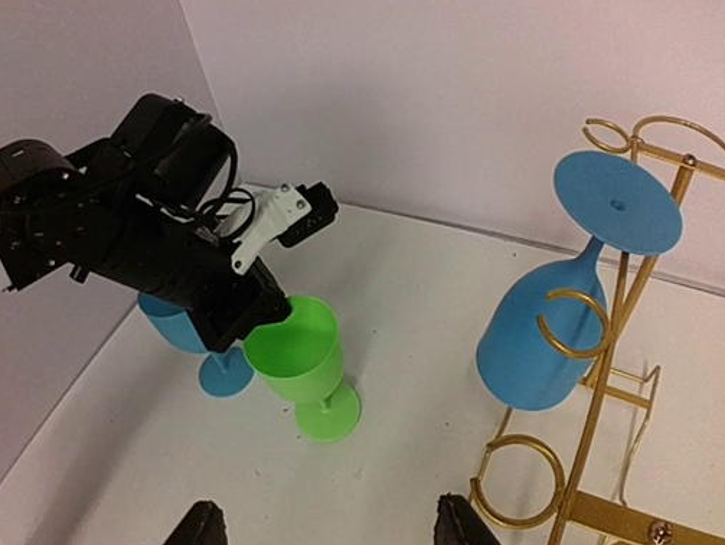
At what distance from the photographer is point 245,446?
1.742ft

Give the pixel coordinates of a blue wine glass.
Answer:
(542,342)

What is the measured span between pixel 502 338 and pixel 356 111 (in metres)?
0.45

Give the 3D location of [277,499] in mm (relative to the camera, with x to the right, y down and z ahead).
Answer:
(-88, 242, 485)

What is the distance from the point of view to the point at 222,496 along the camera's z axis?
0.49 meters

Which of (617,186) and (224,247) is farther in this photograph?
(224,247)

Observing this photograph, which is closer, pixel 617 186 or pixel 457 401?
pixel 617 186

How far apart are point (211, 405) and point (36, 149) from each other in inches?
16.04

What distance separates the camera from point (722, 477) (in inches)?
16.38

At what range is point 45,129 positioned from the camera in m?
0.49

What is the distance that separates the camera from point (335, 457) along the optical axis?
0.51 m

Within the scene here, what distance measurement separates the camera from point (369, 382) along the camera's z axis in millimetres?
571

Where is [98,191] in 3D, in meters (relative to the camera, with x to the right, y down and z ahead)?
(-0.148, -0.046, 0.249)

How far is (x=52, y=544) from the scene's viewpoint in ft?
1.49

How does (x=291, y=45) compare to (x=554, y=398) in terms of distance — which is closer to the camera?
(x=554, y=398)

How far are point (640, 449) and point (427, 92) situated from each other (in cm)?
49.4

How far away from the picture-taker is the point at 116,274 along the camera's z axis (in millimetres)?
285

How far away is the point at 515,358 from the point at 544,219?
1.342 feet
